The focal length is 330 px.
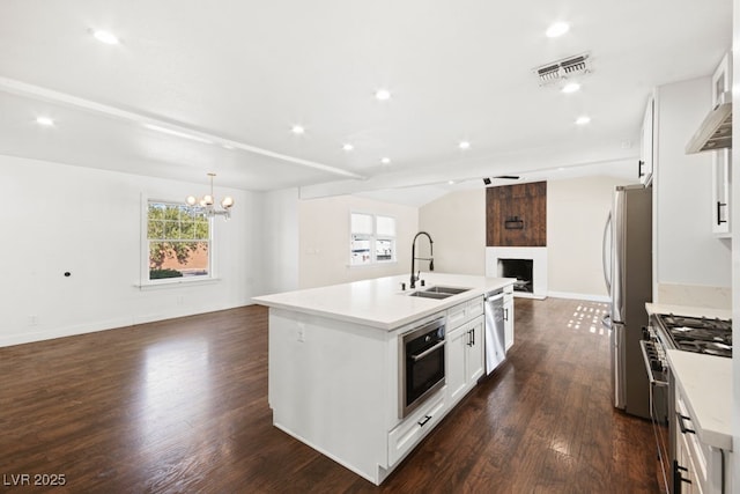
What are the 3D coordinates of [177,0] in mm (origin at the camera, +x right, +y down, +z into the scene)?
(-933, -1193, 1603)

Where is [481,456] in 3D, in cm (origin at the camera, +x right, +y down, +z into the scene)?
(70, 132, 209)

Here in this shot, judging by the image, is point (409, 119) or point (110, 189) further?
point (110, 189)

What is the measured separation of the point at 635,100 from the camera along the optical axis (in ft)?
8.91

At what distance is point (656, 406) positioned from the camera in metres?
1.76

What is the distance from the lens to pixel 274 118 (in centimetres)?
314

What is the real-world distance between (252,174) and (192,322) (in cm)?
272

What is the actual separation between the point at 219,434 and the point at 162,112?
2.68 m

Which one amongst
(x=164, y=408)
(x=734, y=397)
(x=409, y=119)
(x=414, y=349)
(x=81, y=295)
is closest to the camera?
(x=734, y=397)

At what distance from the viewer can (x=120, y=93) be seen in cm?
253

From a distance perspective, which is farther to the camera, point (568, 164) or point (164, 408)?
point (568, 164)

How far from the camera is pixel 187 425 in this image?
8.03 ft

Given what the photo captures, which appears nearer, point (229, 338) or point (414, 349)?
point (414, 349)

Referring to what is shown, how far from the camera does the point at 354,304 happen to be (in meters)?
2.28

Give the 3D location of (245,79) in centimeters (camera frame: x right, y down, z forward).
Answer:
(-90, -121, 239)

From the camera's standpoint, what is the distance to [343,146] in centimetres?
407

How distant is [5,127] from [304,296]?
3.56 meters

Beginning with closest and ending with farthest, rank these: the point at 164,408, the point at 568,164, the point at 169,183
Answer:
the point at 164,408, the point at 568,164, the point at 169,183

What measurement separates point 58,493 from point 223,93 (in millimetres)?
2710

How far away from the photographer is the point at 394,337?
6.14 feet

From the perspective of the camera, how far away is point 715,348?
1.43 meters

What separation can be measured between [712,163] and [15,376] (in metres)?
6.20

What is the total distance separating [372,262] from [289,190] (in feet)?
9.38
